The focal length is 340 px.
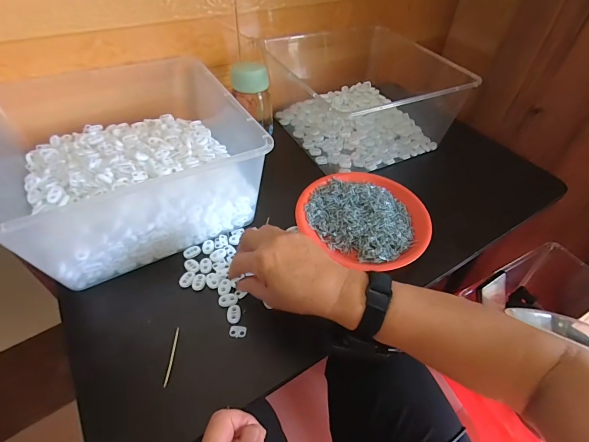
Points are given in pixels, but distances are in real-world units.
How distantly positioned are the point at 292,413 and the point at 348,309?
673 mm

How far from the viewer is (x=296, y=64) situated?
67.6 cm

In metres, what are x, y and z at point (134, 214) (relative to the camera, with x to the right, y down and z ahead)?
(-0.188, -0.008, 0.410)

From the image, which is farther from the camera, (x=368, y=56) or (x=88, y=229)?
(x=368, y=56)

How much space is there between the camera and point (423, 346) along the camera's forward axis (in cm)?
32.0

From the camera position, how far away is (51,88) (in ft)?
1.686

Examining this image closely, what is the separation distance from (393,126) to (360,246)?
13.22 inches

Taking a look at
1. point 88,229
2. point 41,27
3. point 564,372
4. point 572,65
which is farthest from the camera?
point 572,65

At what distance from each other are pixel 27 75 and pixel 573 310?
1.058m

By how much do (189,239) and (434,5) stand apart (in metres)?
0.808

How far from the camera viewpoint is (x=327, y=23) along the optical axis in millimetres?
691

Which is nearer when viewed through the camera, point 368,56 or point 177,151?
point 177,151

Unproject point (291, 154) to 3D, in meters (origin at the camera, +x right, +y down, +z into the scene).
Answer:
(-0.005, -0.130, 0.662)

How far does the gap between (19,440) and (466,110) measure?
1375mm

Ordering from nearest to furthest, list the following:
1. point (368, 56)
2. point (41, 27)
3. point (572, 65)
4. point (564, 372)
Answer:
point (564, 372), point (41, 27), point (572, 65), point (368, 56)

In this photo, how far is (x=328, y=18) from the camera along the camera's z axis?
2.248ft

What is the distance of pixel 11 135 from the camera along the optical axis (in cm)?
50.0

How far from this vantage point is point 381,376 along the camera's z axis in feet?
1.592

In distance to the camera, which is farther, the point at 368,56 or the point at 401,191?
the point at 368,56

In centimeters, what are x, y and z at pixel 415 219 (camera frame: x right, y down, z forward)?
(18.3, -0.2, 49.6)

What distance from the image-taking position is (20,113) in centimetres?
50.1

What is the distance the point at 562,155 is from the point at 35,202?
885 mm

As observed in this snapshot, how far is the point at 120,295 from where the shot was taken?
19.01 inches
